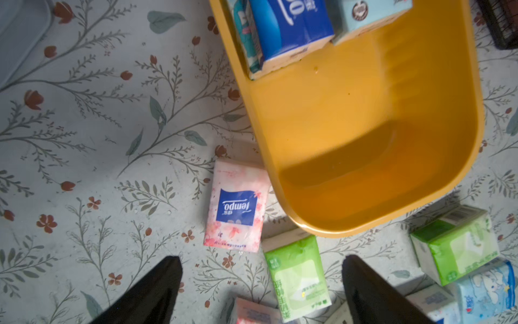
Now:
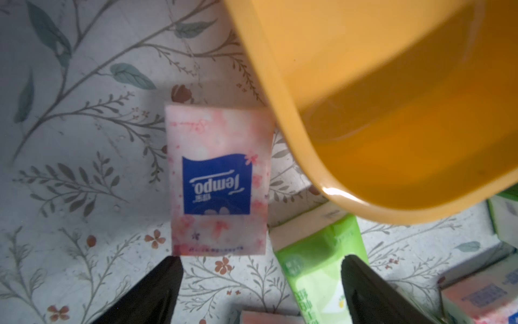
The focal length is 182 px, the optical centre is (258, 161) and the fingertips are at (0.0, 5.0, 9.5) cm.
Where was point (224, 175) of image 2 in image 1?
[241, 201]
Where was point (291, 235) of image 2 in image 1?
[275, 243]
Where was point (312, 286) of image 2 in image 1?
[285, 278]
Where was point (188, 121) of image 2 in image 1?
[227, 170]
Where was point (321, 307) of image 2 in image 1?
[290, 295]
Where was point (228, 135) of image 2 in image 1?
[246, 180]
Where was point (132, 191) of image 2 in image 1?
[180, 203]
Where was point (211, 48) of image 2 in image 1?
[241, 128]
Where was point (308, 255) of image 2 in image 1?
[284, 257]
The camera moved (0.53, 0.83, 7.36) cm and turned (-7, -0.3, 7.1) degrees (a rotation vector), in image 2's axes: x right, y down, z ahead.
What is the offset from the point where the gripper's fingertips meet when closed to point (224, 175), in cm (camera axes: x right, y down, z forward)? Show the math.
Match in image 1: (241, 201)
Lens distortion: small
Without the rotation = (241, 201) rotated by (7, 0.3, -7.1) degrees = (246, 180)
Shift in x = 246 - 224 = 22 px
Pixels from centre = 246 - 258 = -12 px
Depth = (focal length * move right - pixels from centre * move ahead) / shift = (182 * 0.53 - (-12) * 7.36) / 22 = (96.46 - (-88.32)) / 22 = 184.78 / 22 = 8.4 cm
Right of the camera = (x - centre x) * depth / focal length = (224 - 258) * 8.4 / 182 = -1.6 cm
Down from the camera = (y - centre y) * depth / focal length = (175 - 161) * 8.4 / 182 = 0.6 cm
From the fingertips = (right, down, depth) - fingertips = (-1.6, 0.6, 8.4) - (0.0, 5.0, 9.5) = (-1.6, -4.4, -1.1) cm
Between the fingers? no
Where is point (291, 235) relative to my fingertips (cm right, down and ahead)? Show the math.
Match in image 1: (275, 243)
Lens distortion: small, but non-square pixels can throw off triangulation
Depth ≈ 11.0 cm
Right of the camera ≈ 2.0 cm
Down from the camera ≈ 4.1 cm
From the fingertips = (right, down, depth) - fingertips = (2.0, 4.1, 11.0) - (0.0, 5.0, 9.5) = (2.0, -0.9, 1.5) cm
Between the fingers? no
